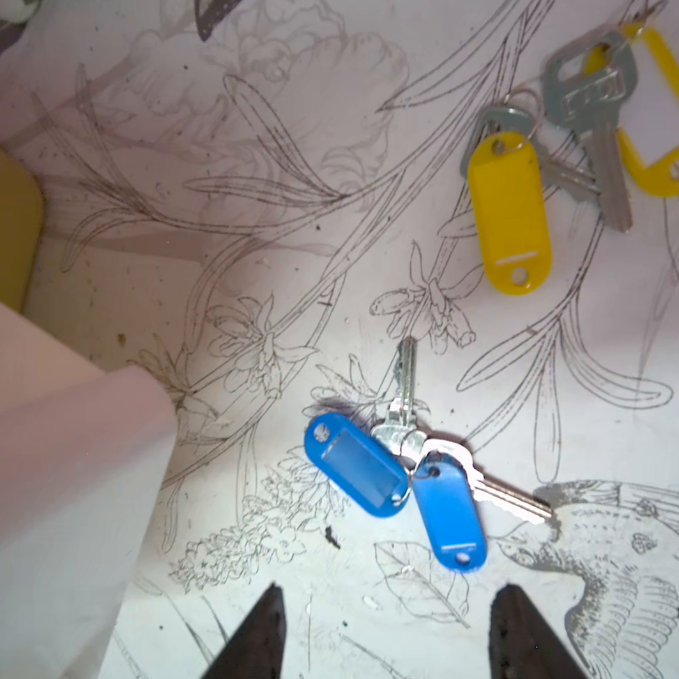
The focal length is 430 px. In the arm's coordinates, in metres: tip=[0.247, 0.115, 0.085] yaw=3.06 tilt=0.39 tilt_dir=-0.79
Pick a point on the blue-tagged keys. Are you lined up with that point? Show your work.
Blue-tagged keys: pixel (389, 479)
Spot straight below the gripper: (453, 469)
Gap right in the image: about -0.025 m
Gap up in the image: about -0.008 m
Image right, in the arm's axes = (cos(yaw), sin(yaw)) = (cos(3.06), sin(3.06)) = (-0.997, 0.082)
Image up, in the arm's axes = (-sin(yaw), cos(yaw)) = (-0.082, -0.997)
Move = gap right * image right + gap up * image up = -0.025 * (-0.997, 0.082) + (-0.008) * (-0.082, -0.997) = (0.026, 0.006) m
Target = tip + move = (0.247, 0.115) + (0.026, 0.006) = (0.273, 0.121) m
Distance to move = sqrt(0.026^2 + 0.006^2) = 0.027 m
Lined up (within 0.02 m)? 0.027 >= 0.02, so no
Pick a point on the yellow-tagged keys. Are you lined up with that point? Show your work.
Yellow-tagged keys: pixel (510, 203)
Spot straight below the gripper: (453, 469)
Gap right in the image: about 0.016 m
Gap up in the image: about 0.089 m
Image right, in the arm's axes = (cos(yaw), sin(yaw)) = (cos(3.06), sin(3.06)) = (-0.997, 0.082)
Image up, in the arm's axes = (-sin(yaw), cos(yaw)) = (-0.082, -0.997)
Move = gap right * image right + gap up * image up = 0.016 * (-0.997, 0.082) + 0.089 * (-0.082, -0.997) = (-0.023, -0.087) m
Target = tip + move = (0.247, 0.115) + (-0.023, -0.087) = (0.224, 0.028) m
Distance to move = sqrt((-0.023)^2 + (-0.087)^2) = 0.090 m
Lined up (within 0.02 m)? 0.090 >= 0.02, so no
